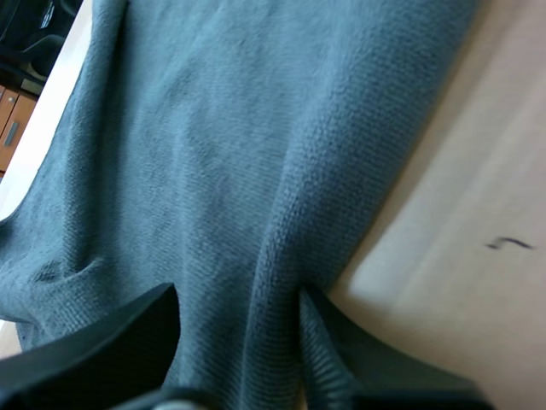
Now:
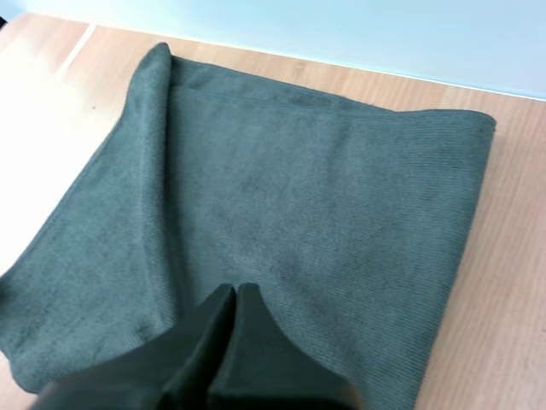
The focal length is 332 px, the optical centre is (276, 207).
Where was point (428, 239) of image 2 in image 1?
out of view
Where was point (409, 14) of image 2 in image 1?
out of view
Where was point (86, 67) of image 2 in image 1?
out of view
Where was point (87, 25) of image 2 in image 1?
out of view
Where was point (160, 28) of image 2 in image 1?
out of view
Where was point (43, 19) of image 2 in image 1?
out of view
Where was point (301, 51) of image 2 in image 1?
out of view
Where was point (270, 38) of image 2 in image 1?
out of view
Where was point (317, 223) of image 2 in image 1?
out of view
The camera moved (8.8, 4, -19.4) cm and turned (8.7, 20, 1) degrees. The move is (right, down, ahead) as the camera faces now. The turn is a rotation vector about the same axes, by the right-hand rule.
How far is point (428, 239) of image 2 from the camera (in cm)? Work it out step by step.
Match in image 1: out of view, so can't triangulate
Depth ≈ 22.2 cm
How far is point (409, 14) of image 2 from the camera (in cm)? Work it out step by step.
Match in image 1: out of view, so can't triangulate
Depth ≈ 21.7 cm
